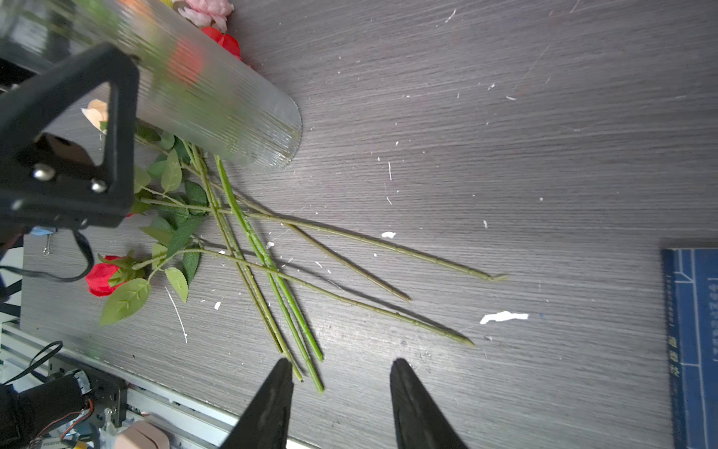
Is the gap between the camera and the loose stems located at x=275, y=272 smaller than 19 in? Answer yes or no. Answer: Yes.
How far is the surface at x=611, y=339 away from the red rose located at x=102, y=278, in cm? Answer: The distance is about 52.5 cm.
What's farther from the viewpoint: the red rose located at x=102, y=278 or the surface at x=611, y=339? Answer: Farther: the red rose located at x=102, y=278
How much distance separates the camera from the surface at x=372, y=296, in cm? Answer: It's roughly 24.3 cm from the lens.
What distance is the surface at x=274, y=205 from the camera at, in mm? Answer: Depth: 286 mm.
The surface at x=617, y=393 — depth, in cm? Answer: Around 17.7 cm.
